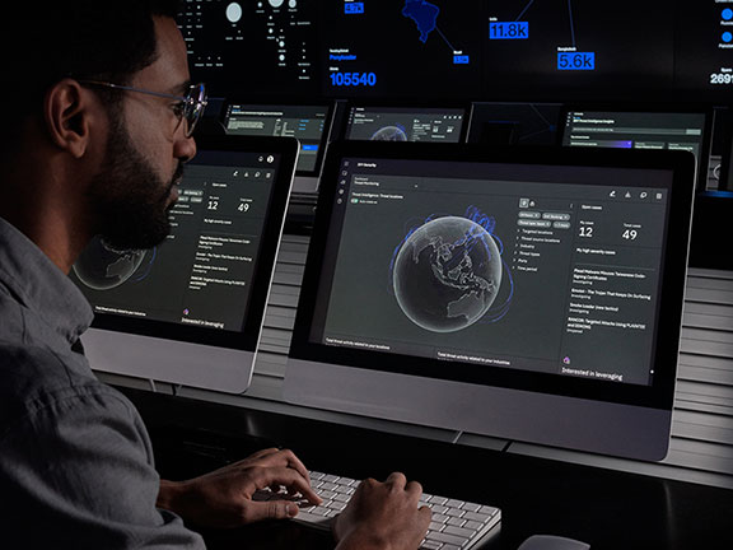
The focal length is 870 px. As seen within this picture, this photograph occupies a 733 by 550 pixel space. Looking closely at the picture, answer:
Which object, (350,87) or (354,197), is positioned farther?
(350,87)

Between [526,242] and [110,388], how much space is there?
25.6 inches

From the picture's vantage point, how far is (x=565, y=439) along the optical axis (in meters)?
1.12

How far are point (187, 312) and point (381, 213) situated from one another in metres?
0.37

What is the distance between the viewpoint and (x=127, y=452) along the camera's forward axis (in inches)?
28.1

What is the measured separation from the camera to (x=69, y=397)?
2.21 feet

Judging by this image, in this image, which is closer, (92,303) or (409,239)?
(409,239)

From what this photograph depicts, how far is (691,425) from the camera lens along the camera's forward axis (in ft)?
3.94

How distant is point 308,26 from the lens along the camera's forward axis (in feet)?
17.5

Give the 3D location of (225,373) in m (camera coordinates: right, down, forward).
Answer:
(-0.22, 0.15, 1.37)

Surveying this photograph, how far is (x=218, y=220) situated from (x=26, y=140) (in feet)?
1.89

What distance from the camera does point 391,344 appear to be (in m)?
1.25

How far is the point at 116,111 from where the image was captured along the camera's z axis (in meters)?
0.95

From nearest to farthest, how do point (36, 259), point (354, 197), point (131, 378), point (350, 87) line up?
1. point (36, 259)
2. point (354, 197)
3. point (131, 378)
4. point (350, 87)

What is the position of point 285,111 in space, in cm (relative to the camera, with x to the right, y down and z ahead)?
(-45, -91, 487)

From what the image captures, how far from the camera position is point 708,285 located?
4.16 ft

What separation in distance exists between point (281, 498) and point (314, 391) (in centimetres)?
24

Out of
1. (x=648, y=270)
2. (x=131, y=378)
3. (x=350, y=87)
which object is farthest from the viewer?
(x=350, y=87)

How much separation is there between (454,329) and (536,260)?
147mm

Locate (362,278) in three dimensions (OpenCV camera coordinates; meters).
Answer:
(-0.01, 0.00, 1.29)

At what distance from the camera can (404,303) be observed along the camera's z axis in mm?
1251

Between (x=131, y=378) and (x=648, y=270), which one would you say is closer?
(x=648, y=270)

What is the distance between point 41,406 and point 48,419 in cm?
1
